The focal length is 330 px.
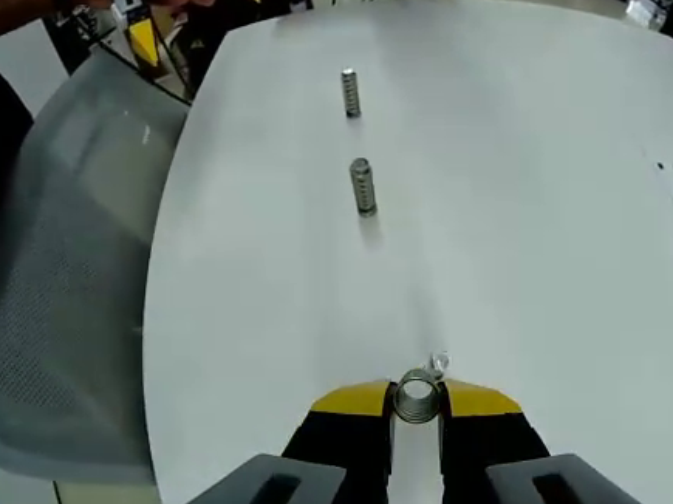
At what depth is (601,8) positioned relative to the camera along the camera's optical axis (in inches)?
79.26

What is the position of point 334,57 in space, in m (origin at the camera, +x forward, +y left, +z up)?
(0.397, 0.014, 0.265)

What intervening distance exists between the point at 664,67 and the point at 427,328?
747mm

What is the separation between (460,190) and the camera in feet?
0.876

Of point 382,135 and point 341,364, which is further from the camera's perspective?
point 382,135

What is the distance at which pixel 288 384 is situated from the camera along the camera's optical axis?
222mm

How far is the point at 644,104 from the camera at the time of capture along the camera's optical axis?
0.939ft

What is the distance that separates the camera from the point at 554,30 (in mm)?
393

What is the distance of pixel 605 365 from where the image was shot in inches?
6.93

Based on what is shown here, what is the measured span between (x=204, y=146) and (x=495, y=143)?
32.3 centimetres

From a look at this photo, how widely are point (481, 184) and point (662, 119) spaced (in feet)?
1.194

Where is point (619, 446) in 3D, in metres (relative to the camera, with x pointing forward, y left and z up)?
(0.144, -0.200, -0.155)

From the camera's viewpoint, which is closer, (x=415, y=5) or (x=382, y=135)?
(x=382, y=135)

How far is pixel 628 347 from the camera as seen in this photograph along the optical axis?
0.576 feet

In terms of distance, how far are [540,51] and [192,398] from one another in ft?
1.999

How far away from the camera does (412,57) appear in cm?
37.3

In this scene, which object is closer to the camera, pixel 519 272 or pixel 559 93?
pixel 519 272

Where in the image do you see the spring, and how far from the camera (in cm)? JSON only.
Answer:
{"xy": [416, 401], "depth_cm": 11.0}

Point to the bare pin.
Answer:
[437,364]
